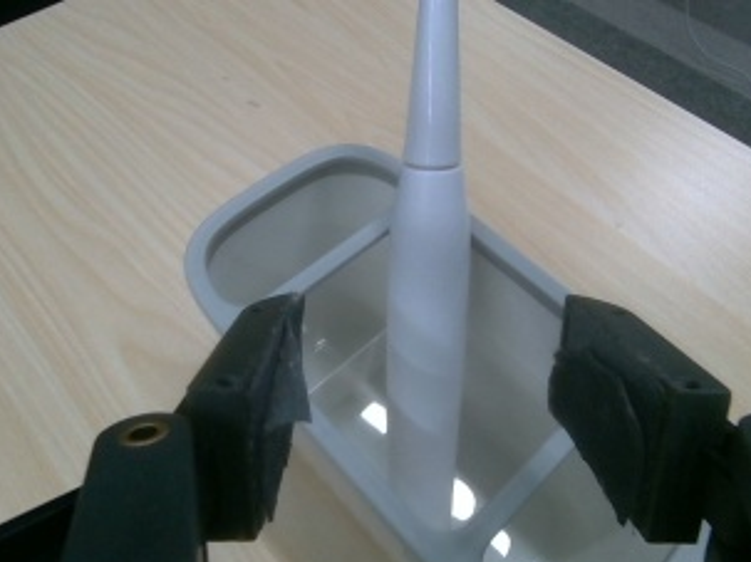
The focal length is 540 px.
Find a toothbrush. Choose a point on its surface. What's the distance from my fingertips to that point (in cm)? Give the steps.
Where the fingertips would meet: at (423, 328), depth ≈ 11.2 cm
Toothbrush: at (430, 216), depth ≈ 14.2 cm
Forward = object depth - fingertip depth = 14.2 - 11.2 = 3.0 cm
Right of the fingertips ≈ 0.4 cm
Down from the fingertips ≈ -2.8 cm
Total distance = √(forward² + right² + down²) = √(3.0² + 0.4² + (-2.8)²) = 4.1 cm
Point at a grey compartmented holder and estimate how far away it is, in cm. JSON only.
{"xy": [536, 538], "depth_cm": 21.3}
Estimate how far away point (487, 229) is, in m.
0.16
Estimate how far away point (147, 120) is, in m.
0.33
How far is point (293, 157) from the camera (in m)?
0.32
